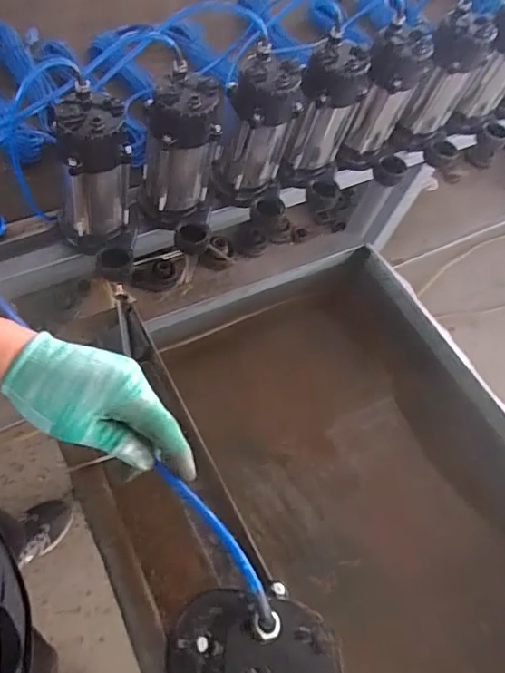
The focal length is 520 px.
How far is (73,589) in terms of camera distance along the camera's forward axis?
1.250 m

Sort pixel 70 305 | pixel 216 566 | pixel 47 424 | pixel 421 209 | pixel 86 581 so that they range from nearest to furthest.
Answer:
1. pixel 47 424
2. pixel 216 566
3. pixel 70 305
4. pixel 86 581
5. pixel 421 209

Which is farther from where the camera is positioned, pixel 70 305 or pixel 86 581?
pixel 86 581

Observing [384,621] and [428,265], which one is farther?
[428,265]

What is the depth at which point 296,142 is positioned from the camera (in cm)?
85.5

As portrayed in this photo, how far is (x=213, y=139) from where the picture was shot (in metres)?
0.697

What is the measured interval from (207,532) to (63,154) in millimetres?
500

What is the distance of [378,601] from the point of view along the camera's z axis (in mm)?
814

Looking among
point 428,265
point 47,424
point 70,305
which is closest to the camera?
point 47,424

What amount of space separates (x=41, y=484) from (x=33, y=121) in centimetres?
92.5

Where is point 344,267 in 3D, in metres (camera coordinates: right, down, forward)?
(0.157, -0.124, 0.930)

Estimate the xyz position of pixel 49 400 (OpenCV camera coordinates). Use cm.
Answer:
(-15.1, 4.7, 37.1)

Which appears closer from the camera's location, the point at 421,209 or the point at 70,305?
the point at 70,305

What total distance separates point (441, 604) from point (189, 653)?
44.1cm

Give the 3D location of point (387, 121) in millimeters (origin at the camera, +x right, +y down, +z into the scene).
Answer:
(229, -373, 909)

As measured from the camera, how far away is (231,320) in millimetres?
889

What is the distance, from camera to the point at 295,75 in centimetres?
72.1

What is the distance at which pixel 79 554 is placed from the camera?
1.282m

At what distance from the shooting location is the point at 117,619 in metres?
1.232

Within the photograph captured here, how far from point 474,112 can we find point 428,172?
0.469ft

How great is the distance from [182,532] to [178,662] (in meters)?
0.187

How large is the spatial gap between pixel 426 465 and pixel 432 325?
21.4cm

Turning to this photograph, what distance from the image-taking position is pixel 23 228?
77.4 centimetres
